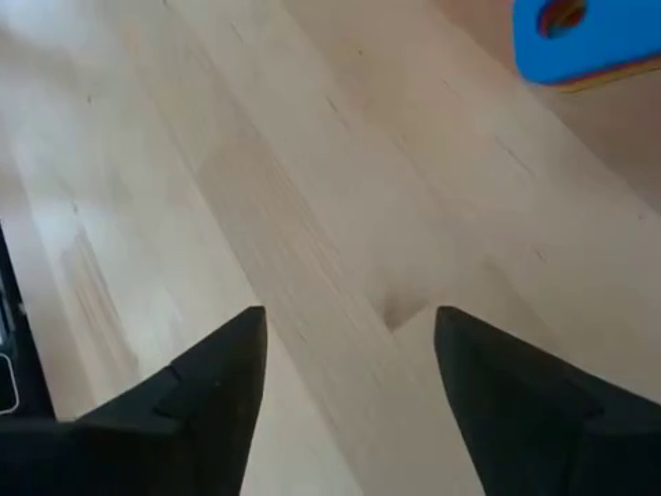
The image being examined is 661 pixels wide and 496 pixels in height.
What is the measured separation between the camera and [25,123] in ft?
1.135

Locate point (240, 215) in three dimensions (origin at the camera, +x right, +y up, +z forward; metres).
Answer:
(-0.045, 0.016, 0.222)

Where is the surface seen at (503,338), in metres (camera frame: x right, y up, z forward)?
(0.032, -0.017, 0.085)

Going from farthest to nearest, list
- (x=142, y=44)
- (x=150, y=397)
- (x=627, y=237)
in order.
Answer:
(x=142, y=44)
(x=627, y=237)
(x=150, y=397)

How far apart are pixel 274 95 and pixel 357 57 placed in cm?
4.6

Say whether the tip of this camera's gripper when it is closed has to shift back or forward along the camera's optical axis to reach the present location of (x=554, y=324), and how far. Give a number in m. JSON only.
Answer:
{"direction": "forward", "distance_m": 0.039}

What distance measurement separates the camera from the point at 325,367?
0.191 meters

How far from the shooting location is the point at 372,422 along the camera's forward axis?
0.178 m

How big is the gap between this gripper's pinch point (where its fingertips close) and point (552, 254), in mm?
80

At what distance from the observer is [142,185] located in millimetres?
264

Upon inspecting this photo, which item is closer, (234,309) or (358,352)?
(358,352)

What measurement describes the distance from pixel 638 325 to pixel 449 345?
7.8 centimetres

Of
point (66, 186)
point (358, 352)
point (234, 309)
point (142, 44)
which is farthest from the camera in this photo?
point (66, 186)

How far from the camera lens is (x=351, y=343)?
0.608ft

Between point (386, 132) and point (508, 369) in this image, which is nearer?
point (508, 369)

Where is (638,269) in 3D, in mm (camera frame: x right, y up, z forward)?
(94, -7, 139)

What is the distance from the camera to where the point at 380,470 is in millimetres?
174

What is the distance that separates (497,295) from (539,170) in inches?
1.79

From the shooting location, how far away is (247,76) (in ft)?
0.750

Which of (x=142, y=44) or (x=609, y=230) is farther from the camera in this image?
(x=142, y=44)

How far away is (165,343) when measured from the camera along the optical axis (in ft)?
0.793

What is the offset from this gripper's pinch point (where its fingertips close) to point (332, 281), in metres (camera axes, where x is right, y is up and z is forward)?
(-0.007, 0.004, 0.083)

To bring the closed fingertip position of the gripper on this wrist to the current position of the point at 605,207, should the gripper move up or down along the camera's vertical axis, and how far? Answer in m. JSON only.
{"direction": "up", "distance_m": 0.031}

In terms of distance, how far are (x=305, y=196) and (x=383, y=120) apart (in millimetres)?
48

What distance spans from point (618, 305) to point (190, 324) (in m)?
0.189

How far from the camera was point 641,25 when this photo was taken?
0.293 feet

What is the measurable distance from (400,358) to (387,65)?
121mm
